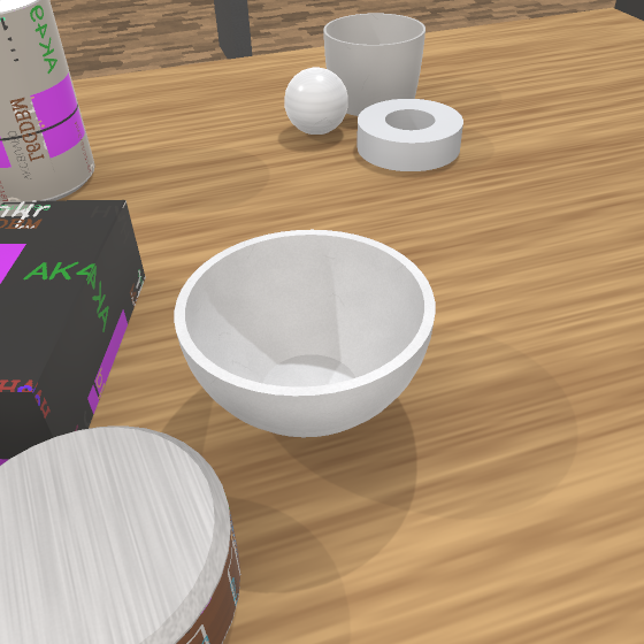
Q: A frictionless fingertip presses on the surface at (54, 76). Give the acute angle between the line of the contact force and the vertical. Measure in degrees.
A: 90°.
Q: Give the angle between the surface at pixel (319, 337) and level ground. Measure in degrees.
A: 43°.
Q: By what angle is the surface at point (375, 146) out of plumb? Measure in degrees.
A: 0°.
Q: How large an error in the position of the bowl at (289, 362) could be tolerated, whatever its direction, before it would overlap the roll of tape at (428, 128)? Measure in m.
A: 0.150 metres.
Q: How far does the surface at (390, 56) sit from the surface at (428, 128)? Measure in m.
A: 0.067 metres.
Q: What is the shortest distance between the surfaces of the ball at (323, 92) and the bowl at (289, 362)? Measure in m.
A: 0.180 metres.
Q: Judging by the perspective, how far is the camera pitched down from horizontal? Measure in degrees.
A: 41°.
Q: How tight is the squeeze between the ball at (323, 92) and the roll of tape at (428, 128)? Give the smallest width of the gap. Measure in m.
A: 0.011 metres.
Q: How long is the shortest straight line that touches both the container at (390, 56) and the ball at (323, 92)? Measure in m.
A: 0.012 metres.
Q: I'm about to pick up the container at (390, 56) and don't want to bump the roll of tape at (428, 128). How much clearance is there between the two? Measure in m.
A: 0.014 metres.
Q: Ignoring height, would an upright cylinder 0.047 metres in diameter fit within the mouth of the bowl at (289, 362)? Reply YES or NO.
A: YES.
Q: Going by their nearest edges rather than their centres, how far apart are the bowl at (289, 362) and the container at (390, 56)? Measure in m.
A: 0.220 metres.
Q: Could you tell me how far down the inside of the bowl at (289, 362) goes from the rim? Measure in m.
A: 0.046 metres.
